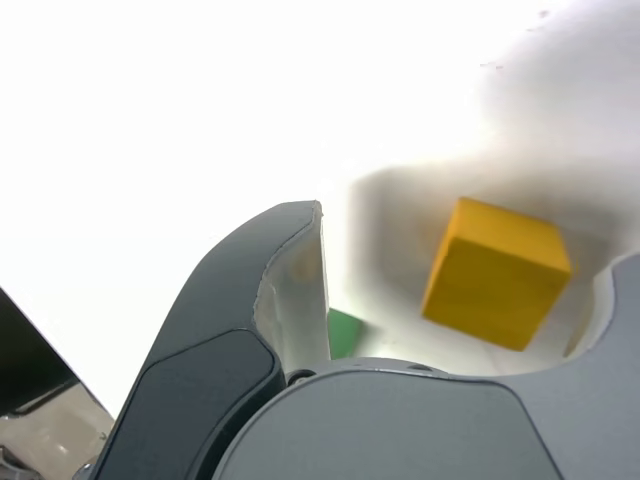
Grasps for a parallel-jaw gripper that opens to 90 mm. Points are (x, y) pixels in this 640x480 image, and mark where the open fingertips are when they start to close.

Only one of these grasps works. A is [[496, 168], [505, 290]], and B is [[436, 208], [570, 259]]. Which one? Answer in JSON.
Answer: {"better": "B", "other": "finger_hits_object"}

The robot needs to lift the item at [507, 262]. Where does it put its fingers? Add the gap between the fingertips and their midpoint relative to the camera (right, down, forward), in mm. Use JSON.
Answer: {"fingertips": [[422, 296], [543, 192]], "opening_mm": 70, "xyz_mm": [68, 4, 168]}

